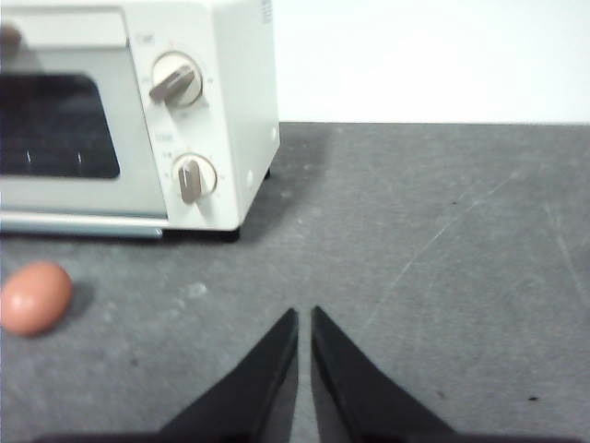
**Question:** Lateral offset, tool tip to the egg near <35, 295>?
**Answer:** left by 7.3 in

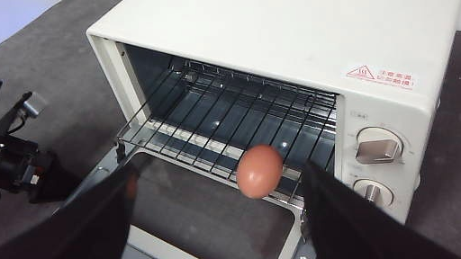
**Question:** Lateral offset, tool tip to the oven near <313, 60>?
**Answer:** right by 3.4 in

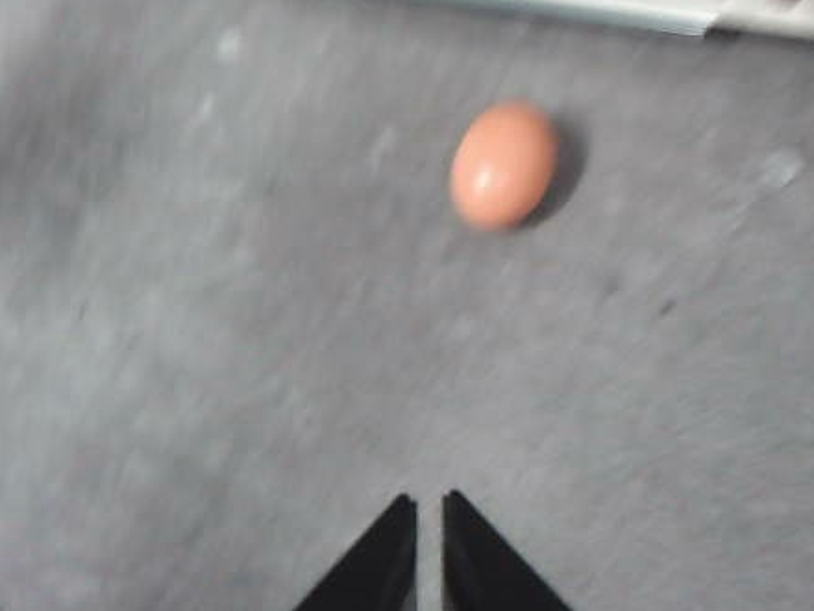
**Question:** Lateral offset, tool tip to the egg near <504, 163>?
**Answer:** right by 1.3 in

